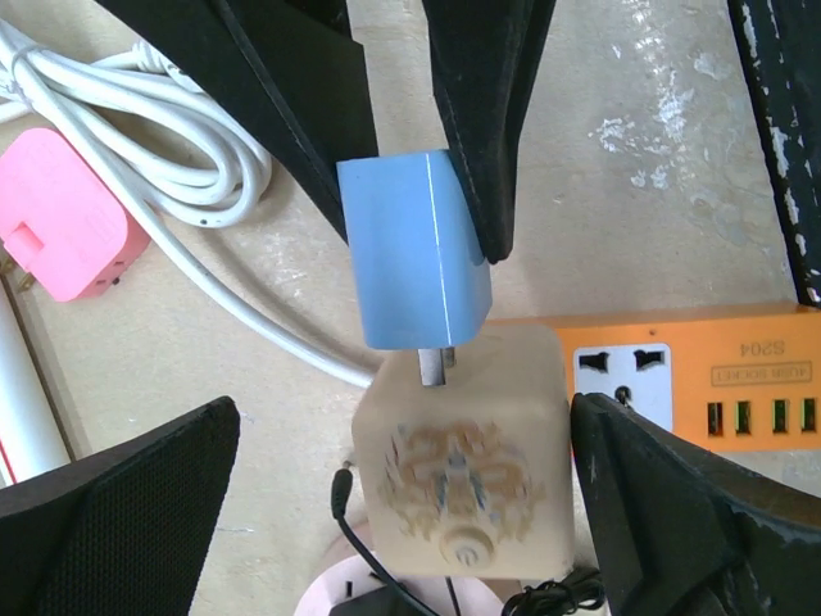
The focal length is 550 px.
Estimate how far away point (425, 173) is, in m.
0.108
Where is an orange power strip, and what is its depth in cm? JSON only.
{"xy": [738, 372], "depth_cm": 19.2}
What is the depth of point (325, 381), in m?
0.245
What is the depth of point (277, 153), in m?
0.109
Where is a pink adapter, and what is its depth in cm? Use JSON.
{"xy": [64, 227], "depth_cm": 23.4}
